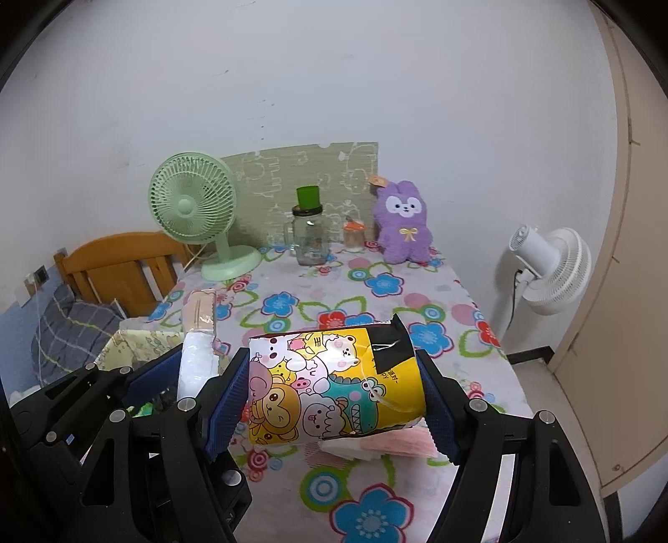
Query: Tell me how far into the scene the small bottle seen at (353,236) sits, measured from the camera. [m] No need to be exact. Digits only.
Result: 0.65
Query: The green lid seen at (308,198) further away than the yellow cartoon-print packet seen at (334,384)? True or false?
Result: true
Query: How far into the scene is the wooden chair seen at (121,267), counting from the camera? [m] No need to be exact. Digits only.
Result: 0.75
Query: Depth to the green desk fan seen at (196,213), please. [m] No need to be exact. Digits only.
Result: 0.46
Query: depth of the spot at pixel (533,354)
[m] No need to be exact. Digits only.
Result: 1.06
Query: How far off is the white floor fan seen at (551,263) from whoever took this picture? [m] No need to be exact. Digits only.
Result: 0.54
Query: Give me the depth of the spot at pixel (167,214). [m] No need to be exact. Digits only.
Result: 0.46
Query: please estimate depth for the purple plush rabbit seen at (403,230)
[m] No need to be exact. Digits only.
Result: 0.58
